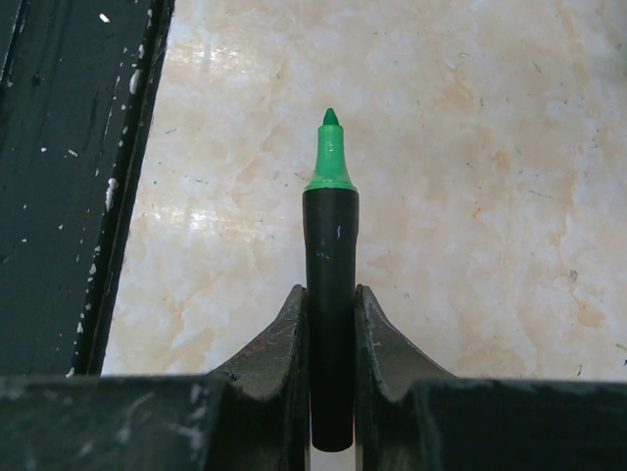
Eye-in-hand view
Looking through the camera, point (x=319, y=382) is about 0.120 m away.
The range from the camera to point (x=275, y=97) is 0.249 m.
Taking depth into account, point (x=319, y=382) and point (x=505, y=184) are 0.195 m apart.
